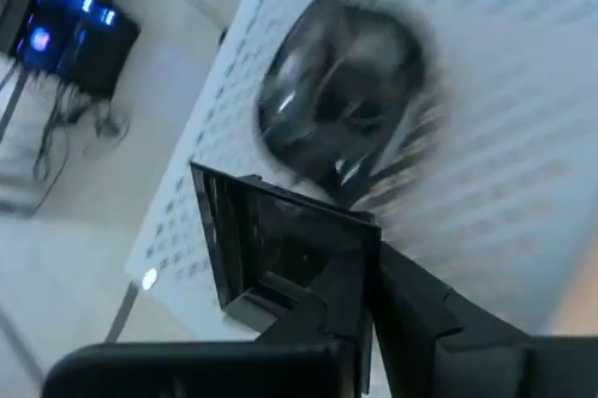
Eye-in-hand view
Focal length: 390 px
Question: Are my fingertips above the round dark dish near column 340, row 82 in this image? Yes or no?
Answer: no

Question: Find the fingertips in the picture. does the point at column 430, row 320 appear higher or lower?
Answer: lower

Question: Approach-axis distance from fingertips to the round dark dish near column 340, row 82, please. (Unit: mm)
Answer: 86

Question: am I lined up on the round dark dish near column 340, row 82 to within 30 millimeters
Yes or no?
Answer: no

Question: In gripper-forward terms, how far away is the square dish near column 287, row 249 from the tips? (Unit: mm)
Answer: 8

